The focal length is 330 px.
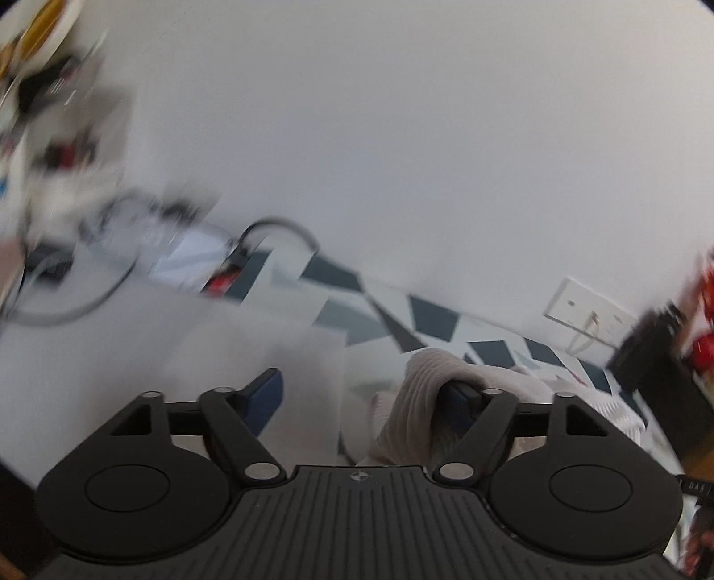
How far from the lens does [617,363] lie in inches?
25.55

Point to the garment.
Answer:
[419,401]

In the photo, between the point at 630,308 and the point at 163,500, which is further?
the point at 630,308

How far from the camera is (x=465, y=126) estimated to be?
18.21 inches

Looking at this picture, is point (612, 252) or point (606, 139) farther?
point (612, 252)

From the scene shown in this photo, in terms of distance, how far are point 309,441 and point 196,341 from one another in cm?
16.2

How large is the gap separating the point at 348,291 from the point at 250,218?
0.21 metres

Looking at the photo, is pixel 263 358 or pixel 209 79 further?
pixel 209 79

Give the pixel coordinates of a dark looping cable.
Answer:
[278, 222]

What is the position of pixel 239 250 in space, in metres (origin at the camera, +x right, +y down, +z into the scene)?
(-0.194, -0.070, 0.521)

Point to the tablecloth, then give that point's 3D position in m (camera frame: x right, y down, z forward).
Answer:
[338,307], at (-0.027, 0.021, 0.488)

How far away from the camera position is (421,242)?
0.56 meters

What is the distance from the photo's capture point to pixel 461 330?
55.9 centimetres

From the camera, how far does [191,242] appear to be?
1.622ft

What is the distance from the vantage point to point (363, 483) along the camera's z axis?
0.06 meters

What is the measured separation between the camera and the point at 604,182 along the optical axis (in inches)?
18.77

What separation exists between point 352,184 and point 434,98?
19.6cm

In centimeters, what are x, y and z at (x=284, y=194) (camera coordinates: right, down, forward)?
(-12.2, -16.5, 53.5)

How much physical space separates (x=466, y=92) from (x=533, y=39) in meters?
0.17

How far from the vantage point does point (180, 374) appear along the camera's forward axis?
281 mm
